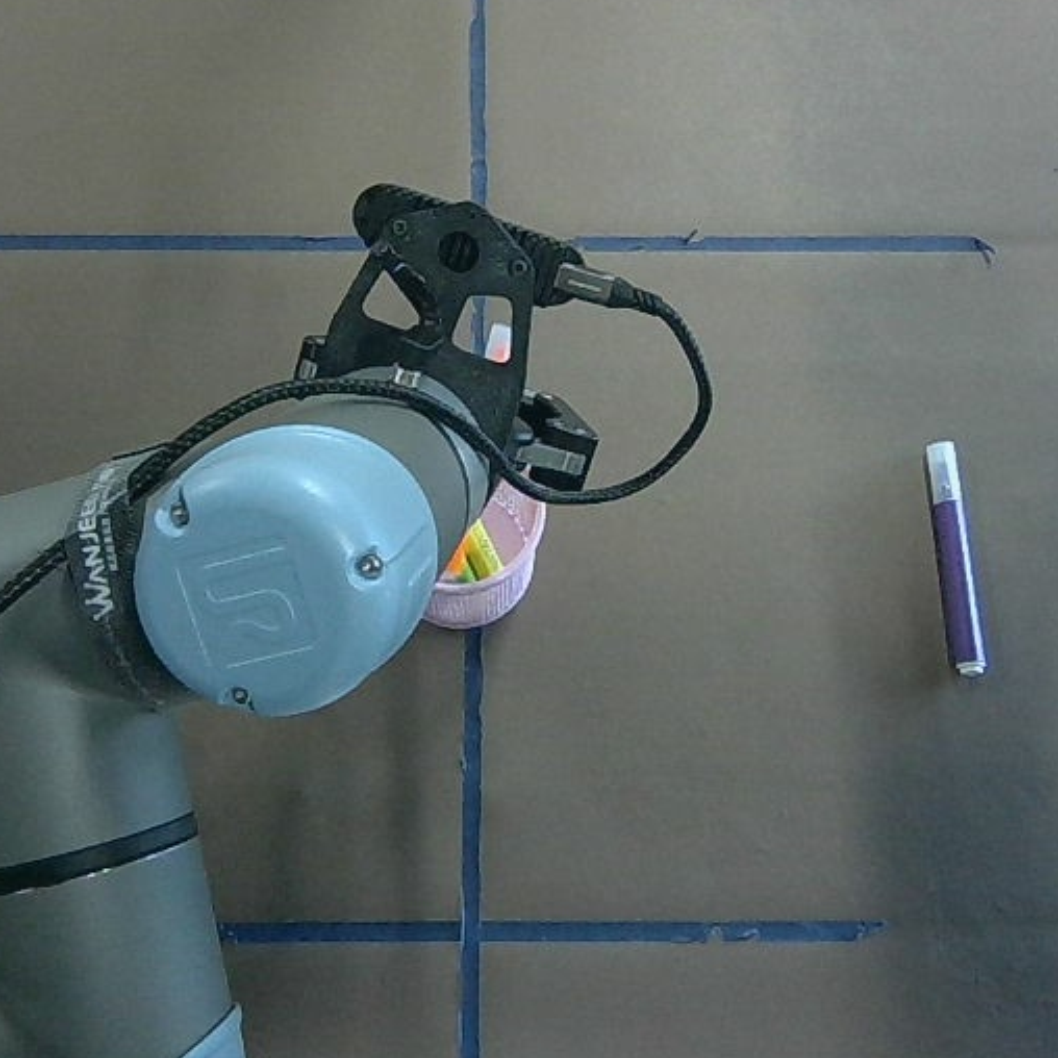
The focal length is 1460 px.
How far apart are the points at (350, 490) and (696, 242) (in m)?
0.545
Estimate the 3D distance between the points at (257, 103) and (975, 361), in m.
0.475
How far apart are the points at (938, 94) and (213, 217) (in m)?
0.468
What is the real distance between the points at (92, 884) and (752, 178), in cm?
63.1
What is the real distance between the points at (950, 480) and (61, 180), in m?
0.570
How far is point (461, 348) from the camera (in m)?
0.526
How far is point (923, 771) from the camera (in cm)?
78.9
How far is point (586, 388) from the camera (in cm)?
86.7
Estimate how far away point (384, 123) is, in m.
0.928
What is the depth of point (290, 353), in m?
0.869
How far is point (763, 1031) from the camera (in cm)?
74.0
